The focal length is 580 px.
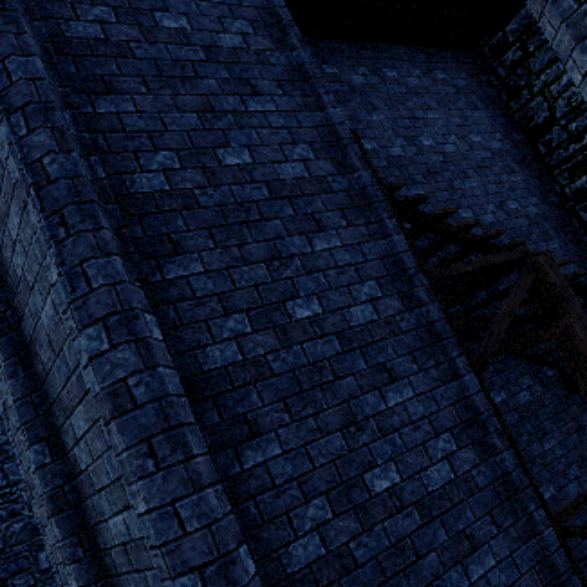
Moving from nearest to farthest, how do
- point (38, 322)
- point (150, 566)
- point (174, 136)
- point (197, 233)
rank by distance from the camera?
point (150, 566) → point (38, 322) → point (197, 233) → point (174, 136)

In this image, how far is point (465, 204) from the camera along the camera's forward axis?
10.6 m

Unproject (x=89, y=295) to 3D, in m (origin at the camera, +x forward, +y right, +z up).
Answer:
(3.34, -1.22, -0.02)

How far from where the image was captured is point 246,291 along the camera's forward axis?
460 cm

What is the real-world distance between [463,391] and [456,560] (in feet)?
5.02

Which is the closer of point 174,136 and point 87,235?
point 87,235

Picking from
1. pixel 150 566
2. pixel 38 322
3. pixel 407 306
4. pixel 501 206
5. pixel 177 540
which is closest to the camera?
pixel 177 540

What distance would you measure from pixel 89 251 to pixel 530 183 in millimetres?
10705

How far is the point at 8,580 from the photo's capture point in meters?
8.61

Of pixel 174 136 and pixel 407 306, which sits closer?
pixel 174 136

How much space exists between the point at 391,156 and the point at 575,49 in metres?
5.94

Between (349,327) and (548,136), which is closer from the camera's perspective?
(349,327)

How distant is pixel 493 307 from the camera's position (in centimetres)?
973

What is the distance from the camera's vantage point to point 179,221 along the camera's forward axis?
4564mm

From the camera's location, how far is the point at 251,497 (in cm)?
382

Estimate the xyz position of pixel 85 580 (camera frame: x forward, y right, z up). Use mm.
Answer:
(3939, -1528, -2114)

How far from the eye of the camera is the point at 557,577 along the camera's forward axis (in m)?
4.98

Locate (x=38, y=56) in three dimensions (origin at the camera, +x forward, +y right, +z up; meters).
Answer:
(3.90, -1.71, 1.56)

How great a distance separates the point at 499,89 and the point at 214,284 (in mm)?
10862

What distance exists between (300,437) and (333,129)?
3311 mm

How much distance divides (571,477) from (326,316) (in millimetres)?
6118

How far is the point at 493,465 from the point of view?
17.1 ft

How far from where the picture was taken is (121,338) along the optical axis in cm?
326
